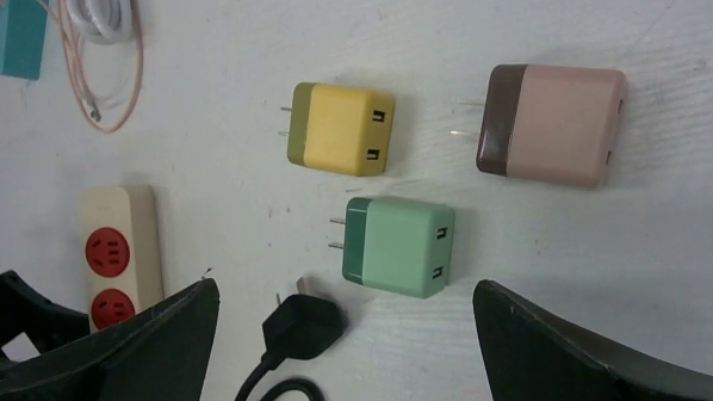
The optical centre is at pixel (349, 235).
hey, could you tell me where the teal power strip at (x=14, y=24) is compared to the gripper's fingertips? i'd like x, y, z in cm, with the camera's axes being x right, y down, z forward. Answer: (-29.7, -20.6, 26.4)
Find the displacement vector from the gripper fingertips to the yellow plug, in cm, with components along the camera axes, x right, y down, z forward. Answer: (-0.2, -6.8, 6.7)
